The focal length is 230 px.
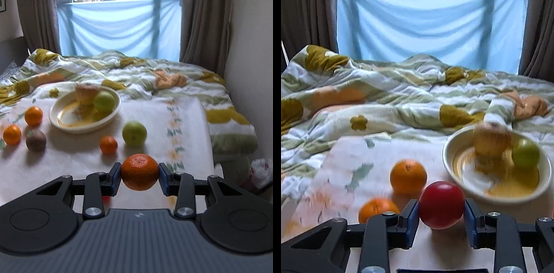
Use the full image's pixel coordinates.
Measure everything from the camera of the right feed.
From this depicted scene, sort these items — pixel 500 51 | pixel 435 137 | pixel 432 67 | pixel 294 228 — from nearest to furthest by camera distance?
pixel 294 228 < pixel 435 137 < pixel 432 67 < pixel 500 51

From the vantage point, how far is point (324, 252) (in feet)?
0.229

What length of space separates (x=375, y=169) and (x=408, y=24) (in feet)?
4.399

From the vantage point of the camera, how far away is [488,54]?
1517 millimetres

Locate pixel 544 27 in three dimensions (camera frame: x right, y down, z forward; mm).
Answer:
(758, -697, 1176)

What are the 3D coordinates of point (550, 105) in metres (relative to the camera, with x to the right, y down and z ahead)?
(0.628, -0.156, 0.975)

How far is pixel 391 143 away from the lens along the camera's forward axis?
480 millimetres

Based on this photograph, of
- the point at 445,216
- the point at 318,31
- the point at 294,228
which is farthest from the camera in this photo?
the point at 318,31

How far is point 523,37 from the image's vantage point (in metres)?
1.316

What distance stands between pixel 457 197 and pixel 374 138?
0.380 m

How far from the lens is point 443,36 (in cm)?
149.0

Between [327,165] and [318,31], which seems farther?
[318,31]

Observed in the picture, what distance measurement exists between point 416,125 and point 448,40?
92.3cm

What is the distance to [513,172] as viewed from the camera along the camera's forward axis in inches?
15.41

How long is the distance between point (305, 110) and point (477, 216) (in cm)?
98.8

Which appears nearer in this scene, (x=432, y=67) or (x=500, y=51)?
(x=432, y=67)

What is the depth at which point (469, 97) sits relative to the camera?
3.446 ft

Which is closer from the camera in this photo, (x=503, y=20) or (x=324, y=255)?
(x=324, y=255)

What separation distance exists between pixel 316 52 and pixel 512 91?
1.013 m

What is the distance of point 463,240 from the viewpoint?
29.4 centimetres

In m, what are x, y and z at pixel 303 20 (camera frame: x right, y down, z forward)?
(-0.777, -0.774, 1.286)

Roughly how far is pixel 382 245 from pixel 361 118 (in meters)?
0.792

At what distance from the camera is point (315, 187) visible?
37.5cm
